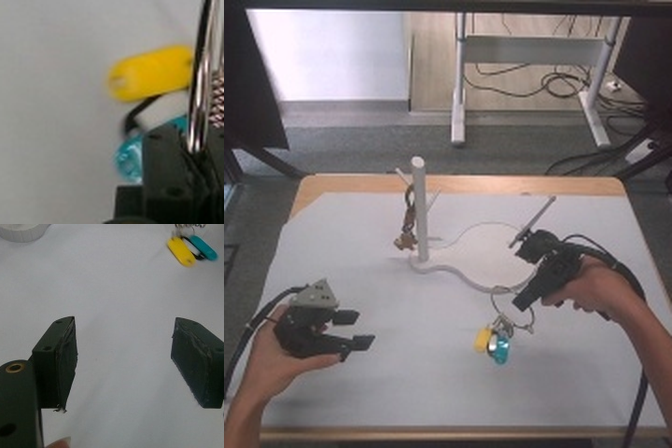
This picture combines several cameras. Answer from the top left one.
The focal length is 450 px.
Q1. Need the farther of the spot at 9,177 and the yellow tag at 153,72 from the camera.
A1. The spot at 9,177.

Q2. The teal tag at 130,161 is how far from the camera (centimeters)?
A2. 22 cm.

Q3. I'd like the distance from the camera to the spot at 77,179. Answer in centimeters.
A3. 24 cm.

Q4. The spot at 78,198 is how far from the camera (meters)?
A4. 0.24 m.

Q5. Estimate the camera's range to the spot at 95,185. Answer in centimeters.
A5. 24 cm.

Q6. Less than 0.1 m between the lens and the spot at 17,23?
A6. No.

